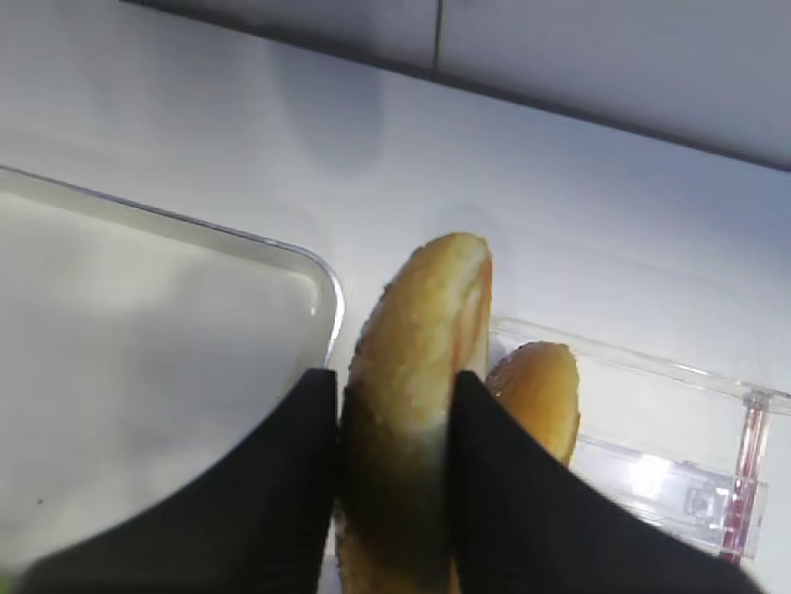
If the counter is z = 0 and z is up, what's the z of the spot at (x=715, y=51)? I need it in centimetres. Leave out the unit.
8.6

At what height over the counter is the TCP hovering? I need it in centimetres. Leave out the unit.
20.5

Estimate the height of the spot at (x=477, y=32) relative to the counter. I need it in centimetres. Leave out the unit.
5.4

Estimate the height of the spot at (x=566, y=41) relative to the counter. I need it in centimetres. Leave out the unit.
6.4

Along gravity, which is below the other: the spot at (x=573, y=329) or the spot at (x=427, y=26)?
spot at (x=573, y=329)

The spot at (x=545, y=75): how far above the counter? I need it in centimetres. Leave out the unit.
2.8

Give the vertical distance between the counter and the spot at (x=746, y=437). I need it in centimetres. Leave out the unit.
0.0

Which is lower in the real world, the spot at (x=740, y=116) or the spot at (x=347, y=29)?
spot at (x=347, y=29)

